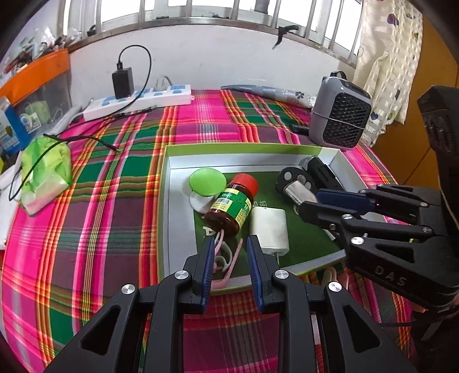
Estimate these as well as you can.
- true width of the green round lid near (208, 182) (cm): 3.3
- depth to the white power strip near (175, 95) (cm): 30.5
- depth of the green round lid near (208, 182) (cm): 15.4
